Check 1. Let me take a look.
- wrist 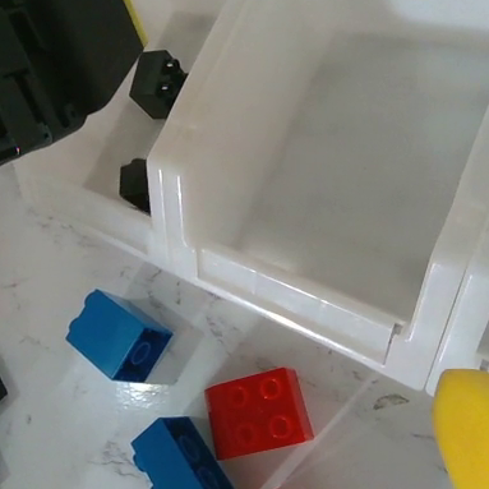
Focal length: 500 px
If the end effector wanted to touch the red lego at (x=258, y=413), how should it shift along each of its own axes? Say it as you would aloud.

right by three centimetres, down by eleven centimetres, forward by nine centimetres

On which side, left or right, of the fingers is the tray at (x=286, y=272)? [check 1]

right

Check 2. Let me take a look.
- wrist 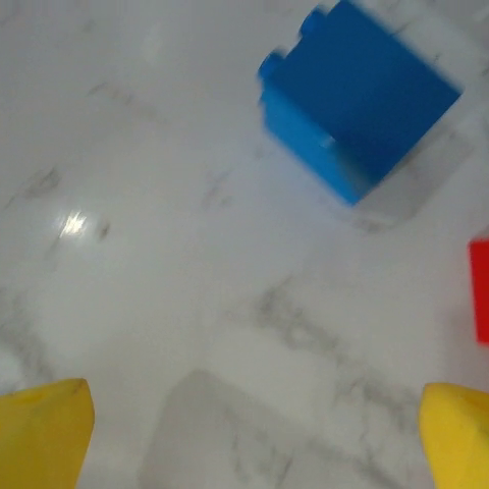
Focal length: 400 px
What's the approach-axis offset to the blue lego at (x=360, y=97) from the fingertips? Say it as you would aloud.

three centimetres

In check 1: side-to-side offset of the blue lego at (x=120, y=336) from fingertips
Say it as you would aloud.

left by three centimetres

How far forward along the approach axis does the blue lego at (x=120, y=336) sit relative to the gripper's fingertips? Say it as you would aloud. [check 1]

thirteen centimetres

